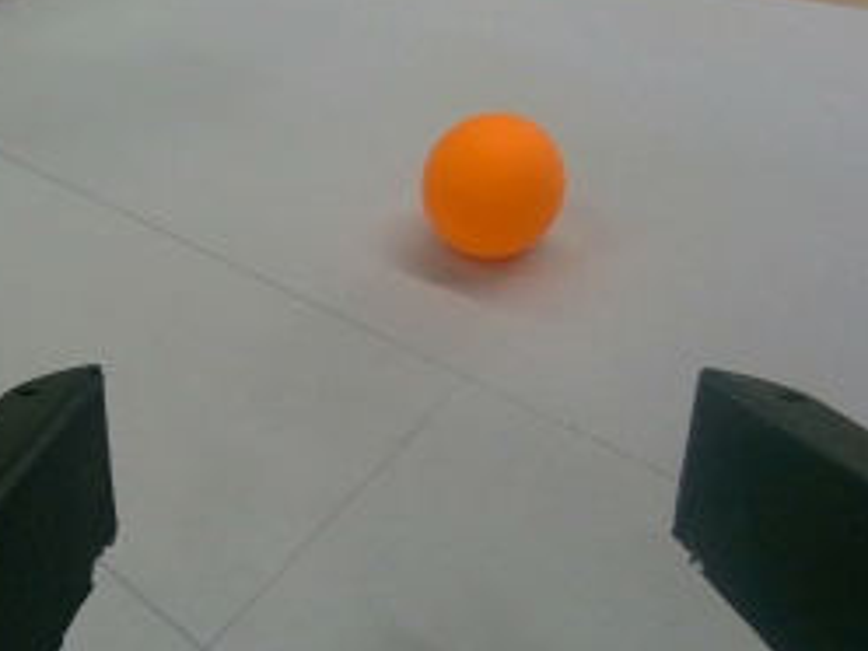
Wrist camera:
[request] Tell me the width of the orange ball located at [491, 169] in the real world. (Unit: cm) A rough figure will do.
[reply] 4 centimetres
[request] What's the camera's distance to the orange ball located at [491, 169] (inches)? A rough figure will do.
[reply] Approximately 8 inches.
